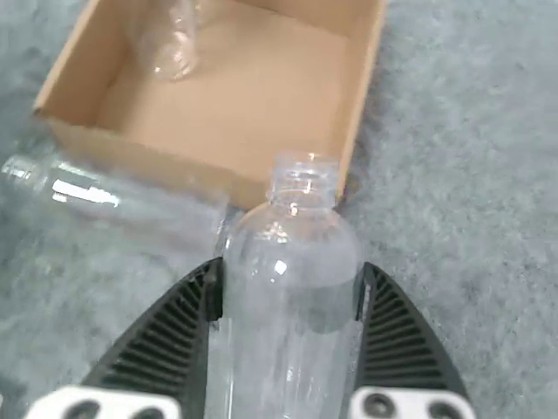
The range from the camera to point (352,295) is 12.7 centimeters.
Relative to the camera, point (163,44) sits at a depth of 26.3 centimeters.
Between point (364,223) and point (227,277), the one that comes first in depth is point (227,277).
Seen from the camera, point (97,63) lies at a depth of 22.7 centimeters.
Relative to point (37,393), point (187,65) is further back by 6.2 centimeters.
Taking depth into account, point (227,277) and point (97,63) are 16.9 centimeters apart.
